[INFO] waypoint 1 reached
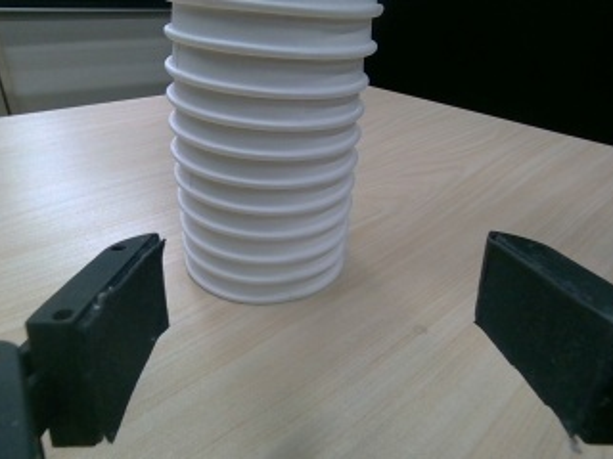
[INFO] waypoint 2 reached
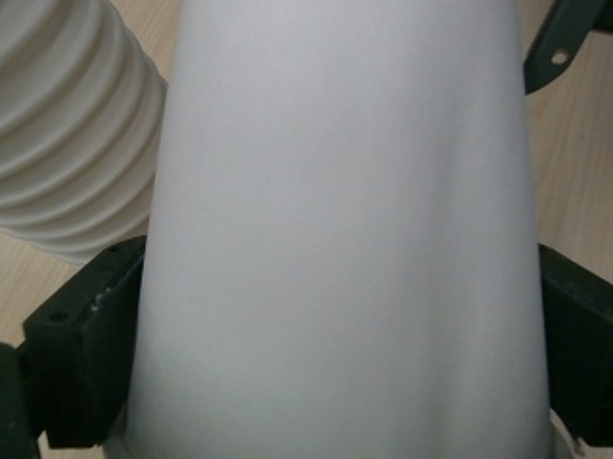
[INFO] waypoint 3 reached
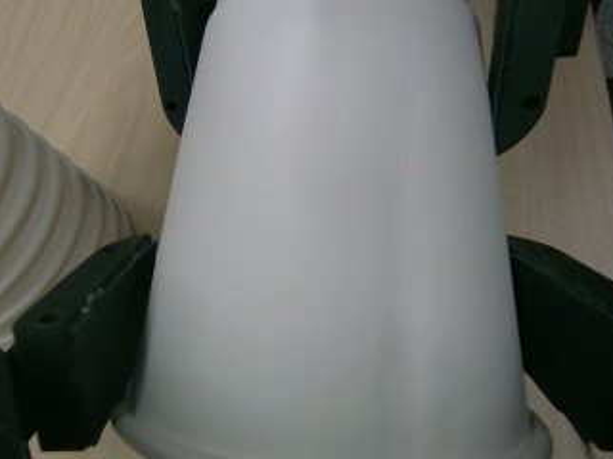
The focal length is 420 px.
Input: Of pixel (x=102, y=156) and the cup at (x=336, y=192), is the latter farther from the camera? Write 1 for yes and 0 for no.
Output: 0
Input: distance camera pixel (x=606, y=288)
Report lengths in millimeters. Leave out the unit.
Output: 66
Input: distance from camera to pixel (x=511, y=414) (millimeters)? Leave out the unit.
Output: 63
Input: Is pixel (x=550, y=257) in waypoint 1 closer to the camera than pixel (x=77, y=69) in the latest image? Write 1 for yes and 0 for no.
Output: 1
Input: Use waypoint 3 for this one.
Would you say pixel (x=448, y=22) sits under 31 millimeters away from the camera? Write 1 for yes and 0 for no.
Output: 0
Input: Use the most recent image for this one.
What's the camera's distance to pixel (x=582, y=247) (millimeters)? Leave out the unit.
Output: 152
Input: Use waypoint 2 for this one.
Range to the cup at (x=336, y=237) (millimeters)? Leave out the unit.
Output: 59
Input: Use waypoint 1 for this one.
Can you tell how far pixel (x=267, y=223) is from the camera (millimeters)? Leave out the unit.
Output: 175
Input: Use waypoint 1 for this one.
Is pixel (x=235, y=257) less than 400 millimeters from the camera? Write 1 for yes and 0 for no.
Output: 1
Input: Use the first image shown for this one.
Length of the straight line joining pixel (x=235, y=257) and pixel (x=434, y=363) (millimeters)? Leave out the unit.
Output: 95
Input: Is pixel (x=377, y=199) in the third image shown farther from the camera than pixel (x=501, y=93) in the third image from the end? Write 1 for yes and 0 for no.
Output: 0
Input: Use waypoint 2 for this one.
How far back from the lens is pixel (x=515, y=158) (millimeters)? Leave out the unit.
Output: 67
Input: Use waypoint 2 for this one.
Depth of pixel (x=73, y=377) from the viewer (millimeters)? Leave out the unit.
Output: 63
